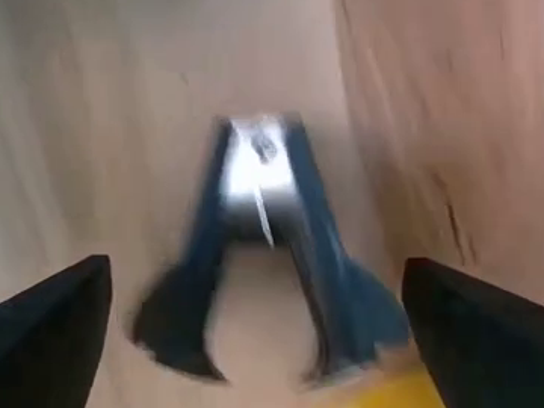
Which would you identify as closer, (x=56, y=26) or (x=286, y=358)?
(x=56, y=26)

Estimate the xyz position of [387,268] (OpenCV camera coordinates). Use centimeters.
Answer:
(2.8, 1.6, 12.2)

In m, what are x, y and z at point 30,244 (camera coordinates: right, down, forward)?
(-0.060, 0.010, 0.115)

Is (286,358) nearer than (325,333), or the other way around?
(325,333)

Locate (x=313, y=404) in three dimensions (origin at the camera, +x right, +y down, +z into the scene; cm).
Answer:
(1.1, 5.2, 13.0)

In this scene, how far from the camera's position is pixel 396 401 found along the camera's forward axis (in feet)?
0.414

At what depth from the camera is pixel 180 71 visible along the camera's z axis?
109 millimetres

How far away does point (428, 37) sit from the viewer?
0.111m

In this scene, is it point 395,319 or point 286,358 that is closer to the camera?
point 395,319

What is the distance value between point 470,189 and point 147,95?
0.078 m

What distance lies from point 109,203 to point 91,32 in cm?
3.9

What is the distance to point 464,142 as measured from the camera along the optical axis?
11.7 centimetres

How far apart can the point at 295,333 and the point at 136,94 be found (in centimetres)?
7.0

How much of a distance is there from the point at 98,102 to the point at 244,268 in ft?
0.172

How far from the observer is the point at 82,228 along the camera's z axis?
115mm

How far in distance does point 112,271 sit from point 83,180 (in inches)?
0.93

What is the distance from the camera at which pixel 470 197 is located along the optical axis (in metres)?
0.120

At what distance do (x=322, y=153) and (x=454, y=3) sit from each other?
42 mm

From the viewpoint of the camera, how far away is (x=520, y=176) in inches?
4.71

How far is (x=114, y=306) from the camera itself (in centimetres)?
12.0

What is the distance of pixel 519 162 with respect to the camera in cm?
11.9
